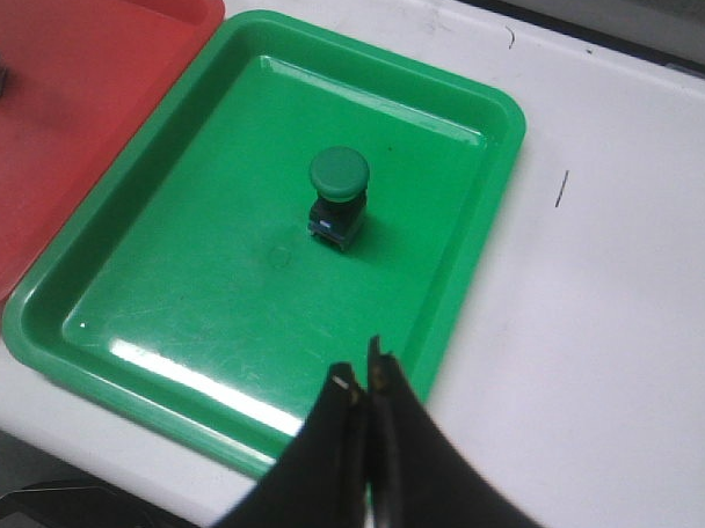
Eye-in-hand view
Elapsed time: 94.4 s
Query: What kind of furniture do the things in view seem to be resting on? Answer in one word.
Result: Table
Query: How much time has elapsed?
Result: 94.4 seconds
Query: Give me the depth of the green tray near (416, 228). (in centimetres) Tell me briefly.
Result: The green tray near (416, 228) sits 41.9 centimeters from the camera.
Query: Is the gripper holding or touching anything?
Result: No, the gripper doesn't appear to be holding anything.
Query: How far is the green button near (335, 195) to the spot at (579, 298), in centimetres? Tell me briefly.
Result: Between the green button near (335, 195) and the spot at (579, 298), the distance is 19.2 centimeters.
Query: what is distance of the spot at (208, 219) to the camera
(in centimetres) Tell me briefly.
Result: The distance between the lens and the spot at (208, 219) is 41.2 centimeters.
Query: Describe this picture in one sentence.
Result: A green tray holding a small black block with a round green top sits on a white surface beside part of a red tray, with a dark gripper at the bottom edge.
